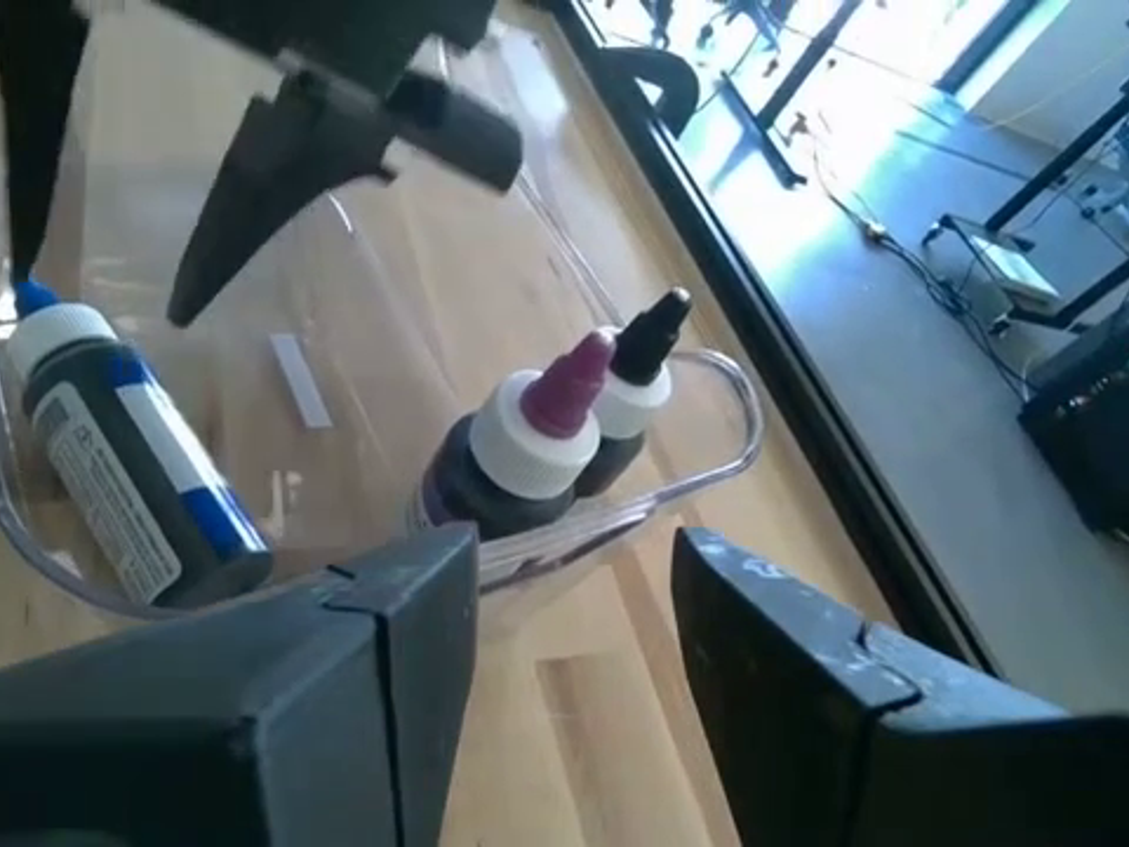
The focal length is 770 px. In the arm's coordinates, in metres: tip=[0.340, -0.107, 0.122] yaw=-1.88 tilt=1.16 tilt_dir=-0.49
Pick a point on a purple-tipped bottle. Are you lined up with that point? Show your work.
Purple-tipped bottle: at (516, 450)
Spot straight below the gripper: (359, 824)
Offset right in the image ~ 0.003 m
Offset up in the image ~ 0.049 m
Image right, in the arm's axes = (cos(yaw), sin(yaw)) = (cos(-1.88), sin(-1.88)) = (-0.304, -0.953)
Image up, in the arm's axes = (-sin(yaw), cos(yaw)) = (0.953, -0.304)
Move = offset right * image right + offset up * image up = 0.003 * (-0.304, -0.953) + 0.049 * (0.953, -0.304) = (0.046, -0.018) m
Target = tip + move = (0.340, -0.107) + (0.046, -0.018) = (0.386, -0.125) m
Length of the move = sqrt(0.046**2 + (-0.018)**2) = 0.049 m
Lined up (within 0.02 m)? 0.049 >= 0.02, so no
